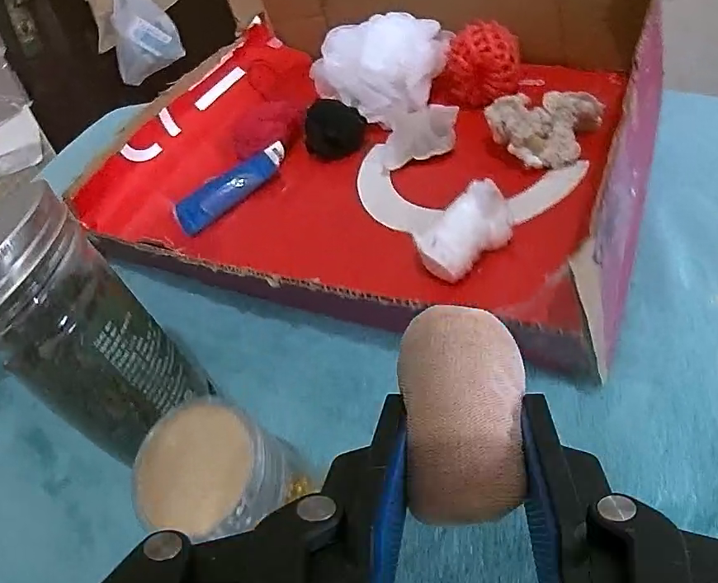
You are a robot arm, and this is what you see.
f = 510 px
From where this photo was taken, how far away is the tan lid located at (x=201, y=481)?

10.9 centimetres

Say which is more distant from the camera: point (x=612, y=269) or point (x=181, y=455).

Point (x=612, y=269)

Can you tell how far point (x=662, y=152) is from the camera?

24.4 centimetres

Distance from camera: which is greater, point (x=521, y=290) or point (x=262, y=318)?

Point (x=262, y=318)

which one is more distant point (x=333, y=390) or point (x=276, y=175)

Point (x=276, y=175)

In three-dimensional space, how far apart are the tan lid located at (x=201, y=481) and point (x=662, y=152)?

27.7 centimetres

How far is point (x=612, y=269) from point (x=276, y=175)?

25.0 centimetres

Give the 3D distance separating point (x=333, y=390) and point (x=181, y=455).

10.2 centimetres

